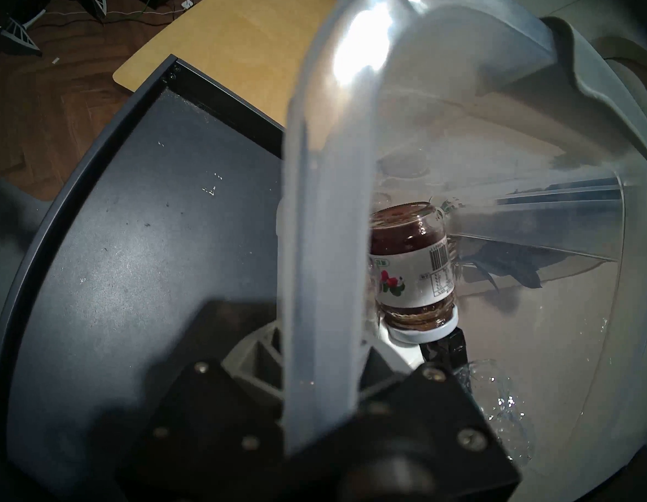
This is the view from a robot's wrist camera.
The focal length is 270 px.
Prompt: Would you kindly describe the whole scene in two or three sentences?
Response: A translucent plastic container with a thick rounded rim fills the right side of the view, and a labelled jar with dark contents can be seen in it. To the left is a dark grey surface with a raised edge, with a light wooden surface and a brown wooden floor beyond it. Black gripper parts with visible screws are at the bottom of the photo.

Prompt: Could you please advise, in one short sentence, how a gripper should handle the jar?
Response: Grip it gently but firmly around its sides, as it looks like glass and could be slippery.

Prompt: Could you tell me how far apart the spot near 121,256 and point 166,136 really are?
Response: 19.6 cm

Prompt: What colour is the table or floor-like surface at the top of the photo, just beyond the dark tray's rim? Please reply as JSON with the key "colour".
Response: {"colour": "yellow"}

